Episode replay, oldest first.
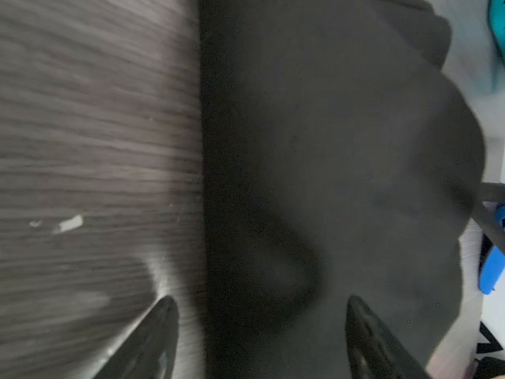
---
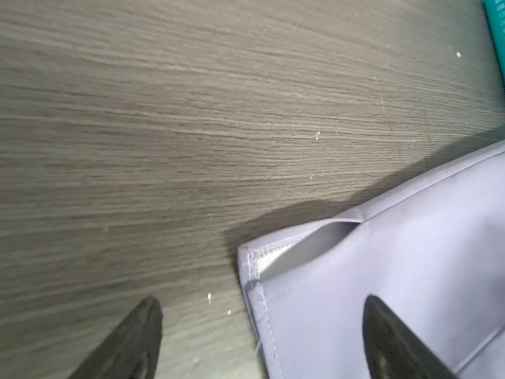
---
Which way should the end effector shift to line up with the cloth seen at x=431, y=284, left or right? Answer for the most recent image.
right
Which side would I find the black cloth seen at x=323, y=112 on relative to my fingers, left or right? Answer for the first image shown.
right
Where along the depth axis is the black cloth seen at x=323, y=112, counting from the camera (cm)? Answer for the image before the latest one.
10.4
